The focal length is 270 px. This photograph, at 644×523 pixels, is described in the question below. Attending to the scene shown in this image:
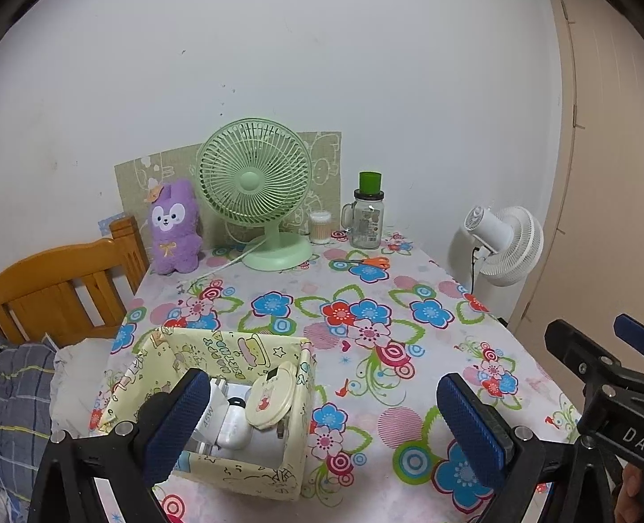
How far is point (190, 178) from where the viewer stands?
23.73 inches

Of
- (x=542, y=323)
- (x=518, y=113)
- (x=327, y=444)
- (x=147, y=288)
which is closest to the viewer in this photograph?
(x=327, y=444)

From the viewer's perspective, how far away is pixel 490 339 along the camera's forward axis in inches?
15.19

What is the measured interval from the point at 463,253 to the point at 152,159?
107.8 centimetres

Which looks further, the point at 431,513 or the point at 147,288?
the point at 147,288

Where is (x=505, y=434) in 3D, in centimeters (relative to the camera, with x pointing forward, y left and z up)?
(5.6, -5.6, -5.0)

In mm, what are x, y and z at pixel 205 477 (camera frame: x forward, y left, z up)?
(153, 95, -170)

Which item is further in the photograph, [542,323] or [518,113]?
[542,323]

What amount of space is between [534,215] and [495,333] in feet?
3.219

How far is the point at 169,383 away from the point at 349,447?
23.5cm

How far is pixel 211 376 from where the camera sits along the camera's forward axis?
0.305 metres

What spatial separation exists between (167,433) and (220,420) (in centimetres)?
22.1

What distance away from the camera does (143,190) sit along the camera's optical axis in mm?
574

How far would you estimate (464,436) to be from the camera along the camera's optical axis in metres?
0.073

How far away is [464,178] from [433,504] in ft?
2.986

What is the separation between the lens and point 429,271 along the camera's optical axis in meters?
0.580

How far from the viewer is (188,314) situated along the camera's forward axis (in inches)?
18.01

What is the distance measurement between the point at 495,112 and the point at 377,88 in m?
0.474

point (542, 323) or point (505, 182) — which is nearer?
point (505, 182)

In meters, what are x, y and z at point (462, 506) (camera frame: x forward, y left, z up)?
(0.167, -0.148, -0.246)

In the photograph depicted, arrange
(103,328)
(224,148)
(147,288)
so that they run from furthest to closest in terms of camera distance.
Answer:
(103,328)
(147,288)
(224,148)

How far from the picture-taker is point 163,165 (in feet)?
1.854

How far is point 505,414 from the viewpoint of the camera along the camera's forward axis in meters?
0.259
